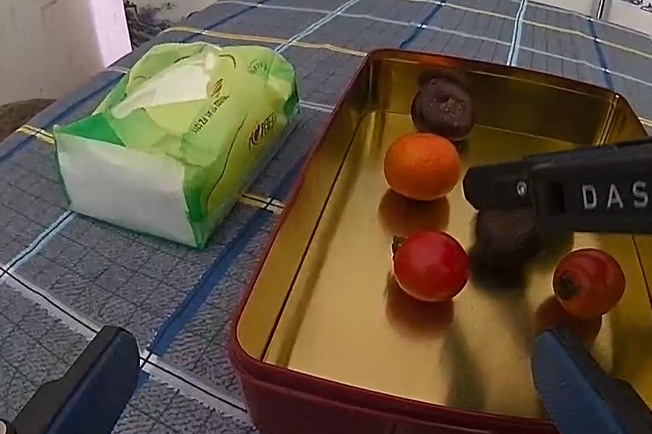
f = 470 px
Input: open gripper how much for the red tomato-like fruit at x=430, y=262? No need to be exact. Write numbers in words.
Output: Three centimetres.
Input: Does the orange at x=421, y=166 or the dark brown fruit at x=443, y=108 sit farther from the camera?
Output: The dark brown fruit.
